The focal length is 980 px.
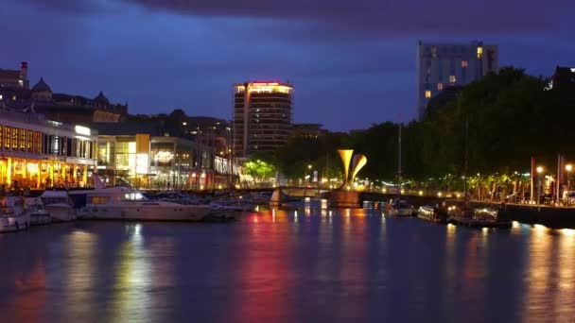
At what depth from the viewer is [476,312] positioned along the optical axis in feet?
122

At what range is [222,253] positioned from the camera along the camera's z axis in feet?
206

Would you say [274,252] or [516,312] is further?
[274,252]

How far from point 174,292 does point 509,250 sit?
3320 cm

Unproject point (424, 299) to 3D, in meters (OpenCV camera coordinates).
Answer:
(5.66, 5.74, 40.47)

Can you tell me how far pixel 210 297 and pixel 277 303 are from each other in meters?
3.43

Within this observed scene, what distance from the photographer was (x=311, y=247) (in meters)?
68.9

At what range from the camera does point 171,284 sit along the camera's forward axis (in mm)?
43906

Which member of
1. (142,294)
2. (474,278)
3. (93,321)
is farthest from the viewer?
(474,278)

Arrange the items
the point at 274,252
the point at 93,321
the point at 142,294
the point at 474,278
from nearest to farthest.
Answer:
the point at 93,321
the point at 142,294
the point at 474,278
the point at 274,252

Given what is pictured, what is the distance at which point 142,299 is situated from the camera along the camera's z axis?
3828 centimetres

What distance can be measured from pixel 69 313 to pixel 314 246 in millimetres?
37044

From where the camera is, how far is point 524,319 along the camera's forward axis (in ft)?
116

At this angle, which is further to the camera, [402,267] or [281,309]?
[402,267]

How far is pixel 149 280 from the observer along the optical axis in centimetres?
4538

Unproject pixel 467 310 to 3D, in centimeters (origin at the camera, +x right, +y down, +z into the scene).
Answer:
(696, 575, 3775)

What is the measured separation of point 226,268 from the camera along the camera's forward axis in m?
52.3

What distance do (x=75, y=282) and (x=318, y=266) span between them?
14.9 m

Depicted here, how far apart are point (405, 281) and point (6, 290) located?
18639 millimetres

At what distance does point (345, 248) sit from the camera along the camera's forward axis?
69.0 m

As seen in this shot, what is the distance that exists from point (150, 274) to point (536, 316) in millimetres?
20063

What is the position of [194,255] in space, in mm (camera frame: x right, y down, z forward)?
(-5812, 5871, 60969)
